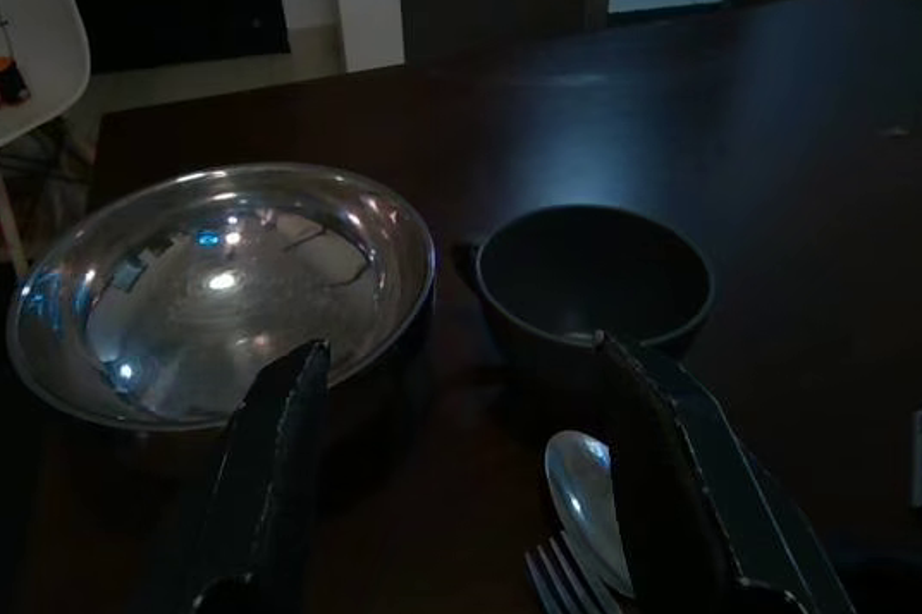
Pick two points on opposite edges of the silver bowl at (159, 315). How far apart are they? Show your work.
Physical size ≈ 17.3 cm
Endpoints: (16, 368), (422, 220)
Size in the image = √((422 - 16)² + (368 - 220)²) = 432 px
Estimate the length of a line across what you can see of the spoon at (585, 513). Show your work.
Physical size ≈ 5.5 cm
Endpoints: (571, 431), (596, 572)
Size in the image = √((596 - 571)² + (572 - 431)²) = 143 px
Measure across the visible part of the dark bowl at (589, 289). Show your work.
Physical size ≈ 10.0 cm
Endpoints: (488, 325), (699, 251)
Size in the image = √((699 - 488)² + (325 - 251)²) = 224 px
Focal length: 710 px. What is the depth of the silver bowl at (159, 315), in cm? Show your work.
Distance from the camera = focal length × physical size / size in the image = 710 × 17.3 / 432 = 28.4 cm
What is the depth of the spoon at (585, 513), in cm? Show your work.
Distance from the camera = focal length × physical size / size in the image = 710 × 5.5 / 143 = 27.3 cm
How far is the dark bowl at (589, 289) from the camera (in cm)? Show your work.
Distance from the camera = focal length × physical size / size in the image = 710 × 10.0 / 224 = 31.7 cm
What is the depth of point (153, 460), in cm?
25.8
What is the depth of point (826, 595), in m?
0.07
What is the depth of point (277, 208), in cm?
35.4
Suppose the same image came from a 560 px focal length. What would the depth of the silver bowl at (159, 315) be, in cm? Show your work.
Distance from the camera = focal length × physical size / size in the image = 560 × 17.3 / 432 = 22.4 cm
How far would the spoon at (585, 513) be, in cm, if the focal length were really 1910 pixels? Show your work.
Distance from the camera = focal length × physical size / size in the image = 1910 × 5.5 / 143 = 73.5 cm
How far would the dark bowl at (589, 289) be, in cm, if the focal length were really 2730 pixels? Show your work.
Distance from the camera = focal length × physical size / size in the image = 2730 × 10.0 / 224 = 121.9 cm
